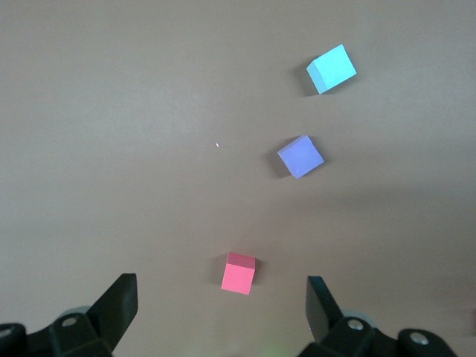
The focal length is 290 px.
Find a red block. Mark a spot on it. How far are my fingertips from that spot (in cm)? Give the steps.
Where the fingertips would meet: pixel (222, 290), depth ≈ 16.4 cm
Red block: pixel (239, 274), depth ≈ 60.5 cm
Forward = object depth − fingertip depth = 60.5 − 16.4 = 44.1 cm
Right of the fingertips ≈ 0.8 cm
Down from the fingertips ≈ 13.3 cm
Distance = √(forward² + right² + down²) = √(44.1² + 0.8² + 13.3²) = 46.1 cm
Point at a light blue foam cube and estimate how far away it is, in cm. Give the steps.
Pixel: (331, 68)
Edges: (311, 80), (349, 59)
Span in the image = √((349 − 311)² + (80 − 59)²) = 43 px
Real span ≈ 7.8 cm
Distance = focal length × real span ÷ span in the image = 290 × 7.8 ÷ 43 = 52.6 cm
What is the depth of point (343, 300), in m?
0.665
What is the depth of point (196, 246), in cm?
65.4
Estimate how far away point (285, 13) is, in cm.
56.4
